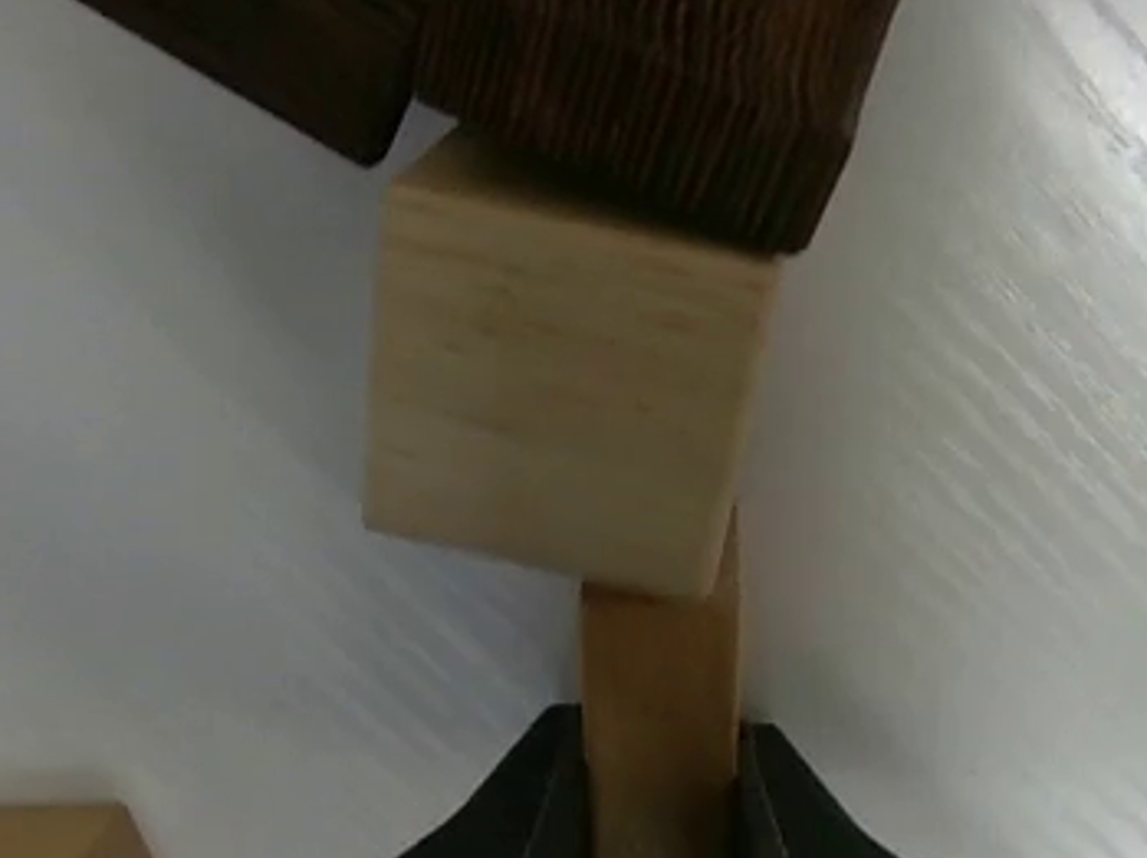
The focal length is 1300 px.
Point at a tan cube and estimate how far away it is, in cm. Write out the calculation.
Location: (570, 346)
Edge pixels: (376, 322), (748, 405)
Size in the image = sqrt((748 - 376)**2 + (405 - 322)**2) = 381 px
Physical size ~ 2.8 cm
Depth = focal length * physical size / size in the image = 1300 * 2.8 / 381 = 9.6 cm
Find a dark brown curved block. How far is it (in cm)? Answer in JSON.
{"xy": [665, 14], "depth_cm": 8.5}
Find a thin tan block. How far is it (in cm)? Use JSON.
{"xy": [658, 659], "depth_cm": 11.9}
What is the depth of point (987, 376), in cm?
12.4
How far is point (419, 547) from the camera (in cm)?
14.2
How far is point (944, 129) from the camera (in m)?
0.112
